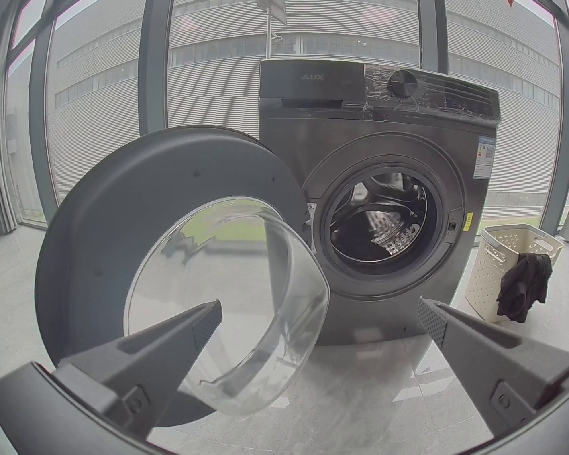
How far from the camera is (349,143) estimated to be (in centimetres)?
39.4

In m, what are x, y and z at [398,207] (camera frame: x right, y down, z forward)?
(0.452, -0.071, 0.753)

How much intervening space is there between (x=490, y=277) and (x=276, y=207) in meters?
0.890

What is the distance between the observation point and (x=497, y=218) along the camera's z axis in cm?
106.4

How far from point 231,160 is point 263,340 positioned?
0.330 metres

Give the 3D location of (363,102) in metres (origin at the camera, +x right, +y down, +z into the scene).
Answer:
(0.152, -0.246, 0.347)

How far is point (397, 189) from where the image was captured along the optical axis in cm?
71.9

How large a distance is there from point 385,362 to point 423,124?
2.389ft

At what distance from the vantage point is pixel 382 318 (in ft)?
1.967

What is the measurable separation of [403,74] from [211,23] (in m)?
1.131

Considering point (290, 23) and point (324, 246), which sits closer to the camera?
point (324, 246)

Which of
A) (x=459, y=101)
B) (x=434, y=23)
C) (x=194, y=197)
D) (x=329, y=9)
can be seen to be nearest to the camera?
(x=194, y=197)

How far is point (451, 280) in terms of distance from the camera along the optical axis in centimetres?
52.2

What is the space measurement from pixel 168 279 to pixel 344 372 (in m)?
0.643

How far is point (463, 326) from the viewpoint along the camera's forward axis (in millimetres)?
59

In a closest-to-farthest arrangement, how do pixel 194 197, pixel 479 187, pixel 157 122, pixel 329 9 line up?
pixel 194 197, pixel 479 187, pixel 329 9, pixel 157 122

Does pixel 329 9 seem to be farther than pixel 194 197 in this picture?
Yes

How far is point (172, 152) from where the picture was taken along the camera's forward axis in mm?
180

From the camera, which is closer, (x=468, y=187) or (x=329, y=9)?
(x=468, y=187)

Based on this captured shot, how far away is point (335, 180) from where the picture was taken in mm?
439

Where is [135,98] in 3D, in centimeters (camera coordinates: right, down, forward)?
(-86.3, -67.4, 91.0)

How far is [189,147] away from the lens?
0.633 ft

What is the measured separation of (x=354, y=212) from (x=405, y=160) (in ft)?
1.239
